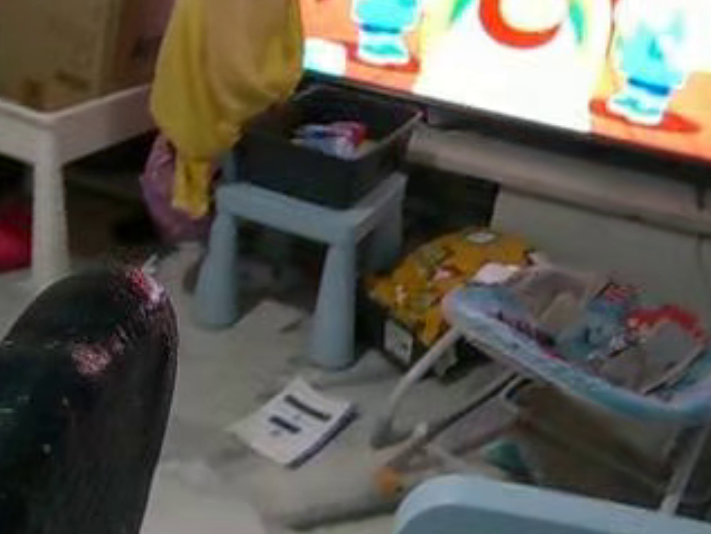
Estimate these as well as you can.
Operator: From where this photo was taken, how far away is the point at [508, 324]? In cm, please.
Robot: I'd say 122.1 centimeters.
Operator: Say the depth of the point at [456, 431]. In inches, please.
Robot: I'd estimate 56.7 inches.
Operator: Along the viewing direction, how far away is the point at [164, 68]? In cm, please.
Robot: Roughly 140.9 centimeters.
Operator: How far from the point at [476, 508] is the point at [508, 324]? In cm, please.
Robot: That's roughly 79.0 centimeters.
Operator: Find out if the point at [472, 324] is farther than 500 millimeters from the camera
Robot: yes
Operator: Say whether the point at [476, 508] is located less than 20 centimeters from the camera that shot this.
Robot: no
